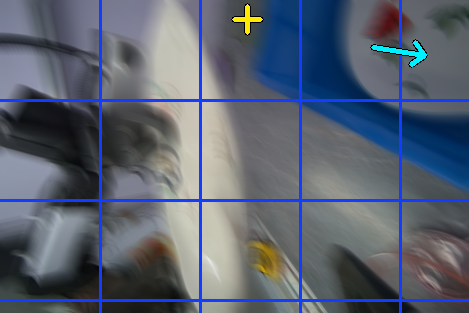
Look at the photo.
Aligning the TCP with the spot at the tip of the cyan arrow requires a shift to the right.
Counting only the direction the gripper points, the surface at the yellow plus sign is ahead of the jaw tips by 0.271 m.
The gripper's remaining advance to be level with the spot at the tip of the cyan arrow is 0.118 m.
